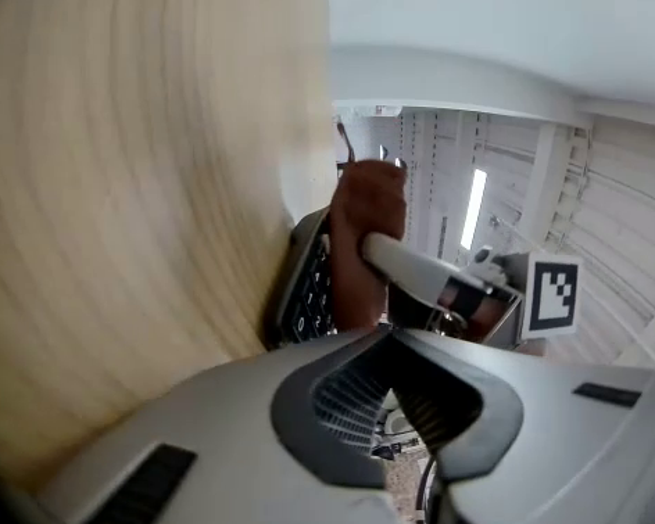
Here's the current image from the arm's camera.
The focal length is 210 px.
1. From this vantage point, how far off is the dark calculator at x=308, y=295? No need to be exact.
About 13 centimeters
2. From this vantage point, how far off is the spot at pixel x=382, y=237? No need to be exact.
About 16 centimeters
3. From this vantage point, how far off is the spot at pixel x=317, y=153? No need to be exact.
About 30 centimeters
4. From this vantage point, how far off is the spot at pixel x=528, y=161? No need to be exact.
About 153 centimeters
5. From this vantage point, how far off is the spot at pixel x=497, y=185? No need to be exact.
About 219 centimeters
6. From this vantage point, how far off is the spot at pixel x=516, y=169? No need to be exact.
About 174 centimeters
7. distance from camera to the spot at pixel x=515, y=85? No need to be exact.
About 65 centimeters
